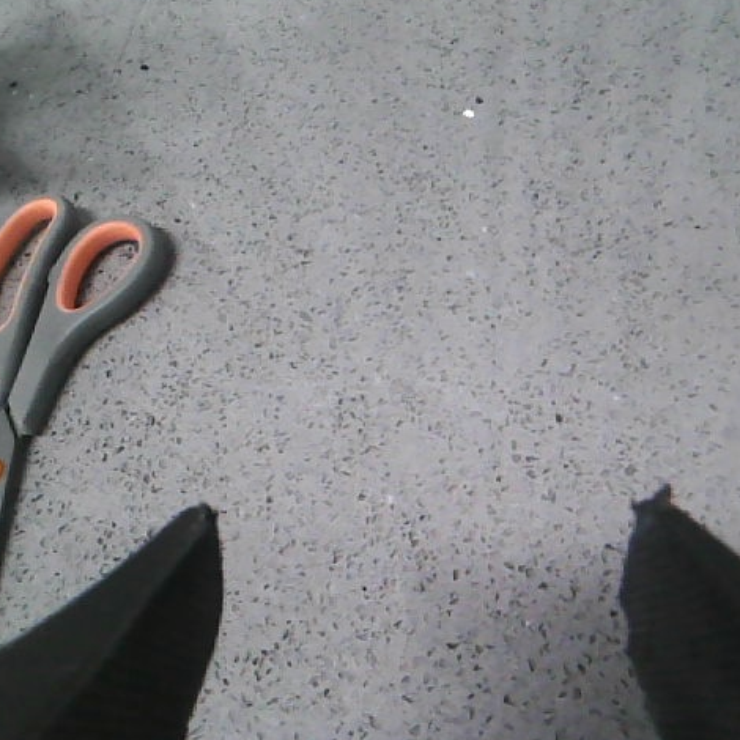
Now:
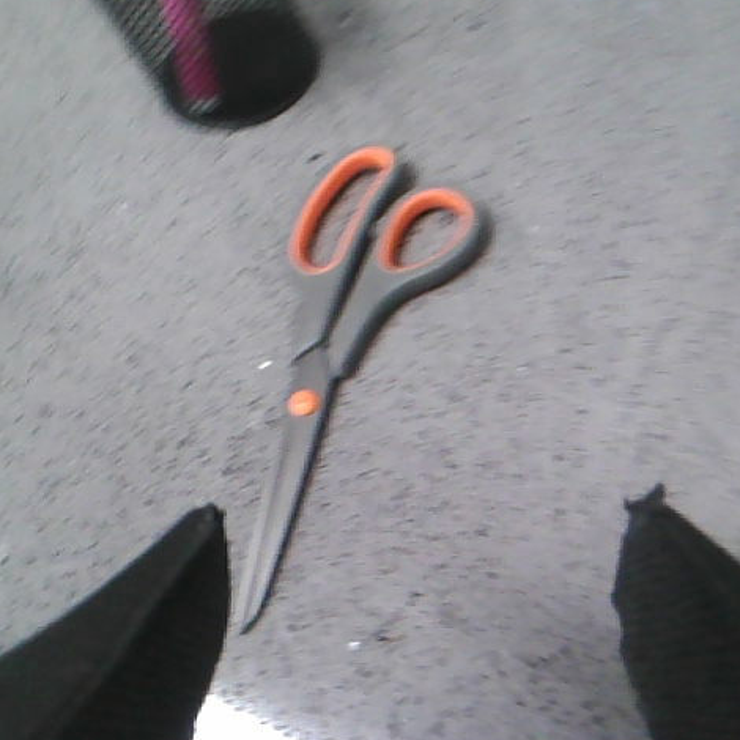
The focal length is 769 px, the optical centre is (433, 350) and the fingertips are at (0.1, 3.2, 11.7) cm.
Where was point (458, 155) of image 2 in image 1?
[135, 188]
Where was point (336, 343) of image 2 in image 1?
[17, 400]
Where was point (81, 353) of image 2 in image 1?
out of view
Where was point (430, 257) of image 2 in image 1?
[109, 288]
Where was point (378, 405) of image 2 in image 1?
[74, 452]
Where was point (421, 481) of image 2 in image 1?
[125, 515]
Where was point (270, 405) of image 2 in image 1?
out of view
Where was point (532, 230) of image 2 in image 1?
[215, 241]
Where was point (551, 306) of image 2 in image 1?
[240, 307]
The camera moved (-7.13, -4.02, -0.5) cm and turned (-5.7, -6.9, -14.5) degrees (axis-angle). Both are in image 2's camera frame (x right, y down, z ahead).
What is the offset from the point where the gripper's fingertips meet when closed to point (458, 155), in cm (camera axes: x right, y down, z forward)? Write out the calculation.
Match in image 1: (135, 188)
Lens distortion: small
With the camera's turn undone = (135, 188) rotated by (5.7, 6.9, 14.5) degrees = (288, 56)
Disparity in x = 288 - 458 = -170 px
Pixels from centre = 288 - 433 = -145 px
Depth = (focal length * move right - pixels from centre * move ahead) / disparity = (769 * (-7.13) - (-145) * (-0.5)) / (-170) = (-5482.97 - 72.5) / (-170) = -5555.47 / (-170) = 32.7 cm
Right of the camera = (x - centre x) * depth / focal length = (458 - 433) * 32.7 / 769 = 1.1 cm
Down from the camera = (y - centre y) * depth / focal length = (155 - 350) * 32.7 / 769 = -8.3 cm
Offset = (right, down, depth) - fingertips = (1.1, -8.3, 32.7) - (0.1, 3.2, 11.7) = (1.0, -11.5, 21.0) cm
Would the fingertips close on that exact spot? no
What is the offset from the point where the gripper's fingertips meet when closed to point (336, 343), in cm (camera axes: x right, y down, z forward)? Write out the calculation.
Match in image 1: (17, 400)
Lens distortion: small
With the camera's turn undone = (17, 400) rotated by (5.7, 6.9, 14.5) degrees = (137, 234)
Disparity in x = 137 - 336 = -199 px
Pixels from centre = 137 - 433 = -296 px
Depth = (focal length * move right - pixels from centre * move ahead) / disparity = (769 * (-7.13) - (-296) * (-0.5)) / (-199) = (-5482.97 - 148) / (-199) = -5630.97 / (-199) = 28.3 cm
Right of the camera = (x - centre x) * depth / focal length = (336 - 433) * 28.3 / 769 = -3.6 cm
Down from the camera = (y - centre y) * depth / focal length = (343 - 350) * 28.3 / 769 = -0.3 cm
Offset = (right, down, depth) - fingertips = (-3.6, -0.3, 28.3) - (0.1, 3.2, 11.7) = (-3.7, -3.5, 16.6) cm
Would the fingertips close on that exact spot? no
